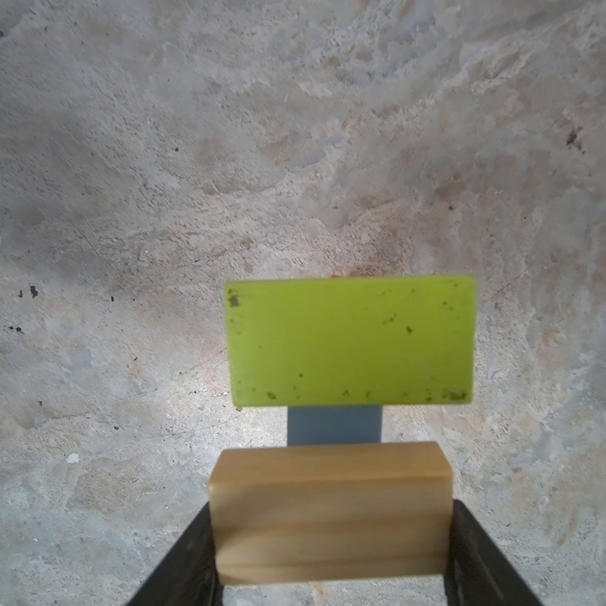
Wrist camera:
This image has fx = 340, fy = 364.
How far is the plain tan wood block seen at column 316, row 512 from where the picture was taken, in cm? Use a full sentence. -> From the viewpoint of this photo, the plain tan wood block seen at column 316, row 512 is 8.2 cm away.
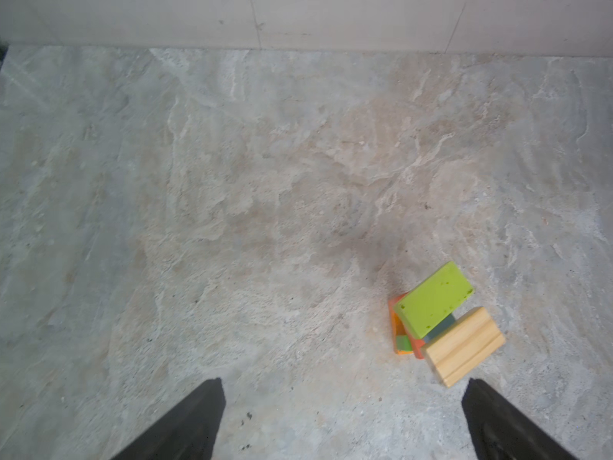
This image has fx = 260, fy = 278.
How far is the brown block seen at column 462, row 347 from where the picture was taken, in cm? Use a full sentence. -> From the viewpoint of this photo, the brown block seen at column 462, row 347 is 19.7 cm away.
